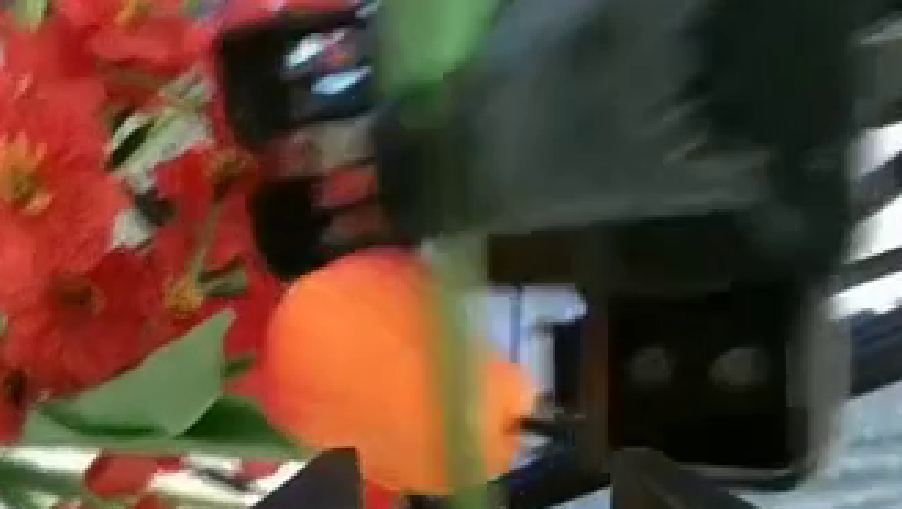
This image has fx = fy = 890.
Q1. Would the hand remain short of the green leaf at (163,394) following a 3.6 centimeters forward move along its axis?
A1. yep

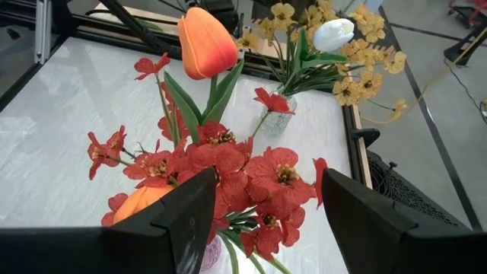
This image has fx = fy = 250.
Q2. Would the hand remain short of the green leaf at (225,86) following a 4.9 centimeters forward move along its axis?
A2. yep

